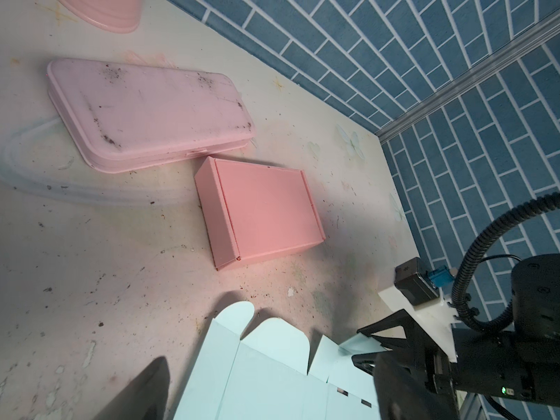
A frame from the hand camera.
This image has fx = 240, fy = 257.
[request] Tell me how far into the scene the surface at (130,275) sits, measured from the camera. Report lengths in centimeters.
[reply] ~19.2 centimeters
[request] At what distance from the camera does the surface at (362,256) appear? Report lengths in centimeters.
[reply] ~46.5 centimeters
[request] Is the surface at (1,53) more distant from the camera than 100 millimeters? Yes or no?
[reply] yes
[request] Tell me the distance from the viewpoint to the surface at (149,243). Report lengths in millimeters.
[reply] ~212 millimeters
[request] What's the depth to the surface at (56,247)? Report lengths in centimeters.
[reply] ~16.8 centimeters
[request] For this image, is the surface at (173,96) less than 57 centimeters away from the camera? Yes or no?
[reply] yes
